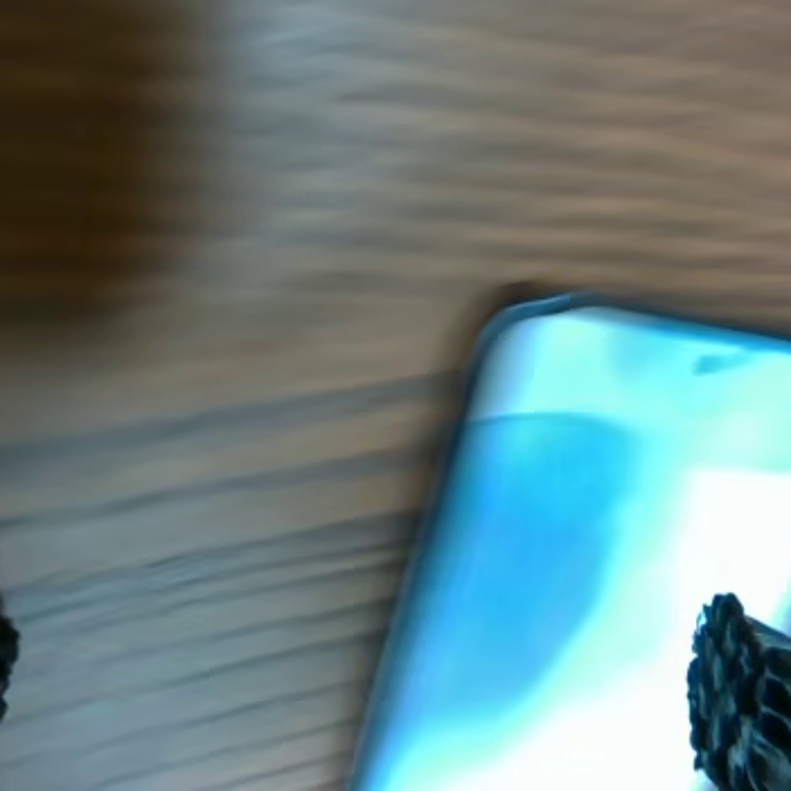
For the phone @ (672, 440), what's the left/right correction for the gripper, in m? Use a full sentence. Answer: Centering the tool tip on the phone @ (672, 440) calls for a sideways translation of 0.050 m to the right.
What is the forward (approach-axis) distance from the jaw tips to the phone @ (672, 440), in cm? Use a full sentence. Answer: Ignoring sideways offset, the phone @ (672, 440) is ahead of the fingertips along the gripper's axis by 2.8 cm.
